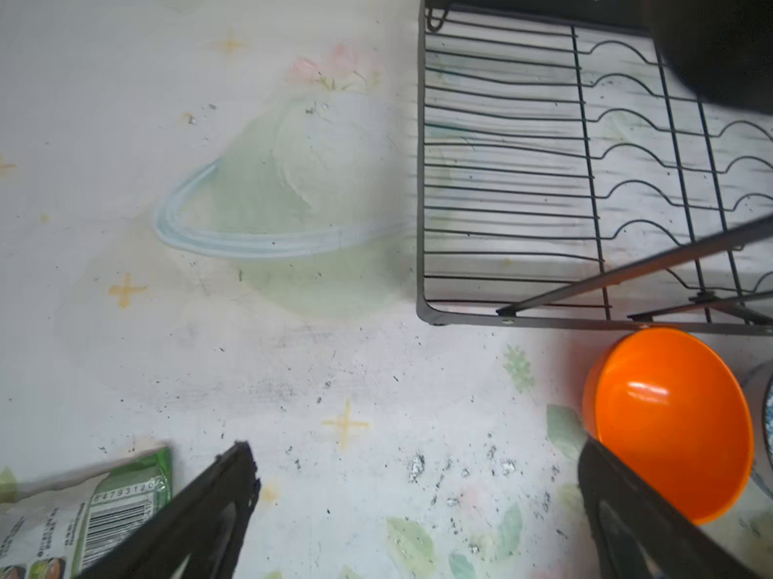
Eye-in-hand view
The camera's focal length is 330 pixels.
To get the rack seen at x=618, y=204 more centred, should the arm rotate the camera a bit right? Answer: yes
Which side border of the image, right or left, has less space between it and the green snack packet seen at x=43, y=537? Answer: left
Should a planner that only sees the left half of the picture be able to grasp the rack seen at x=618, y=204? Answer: no
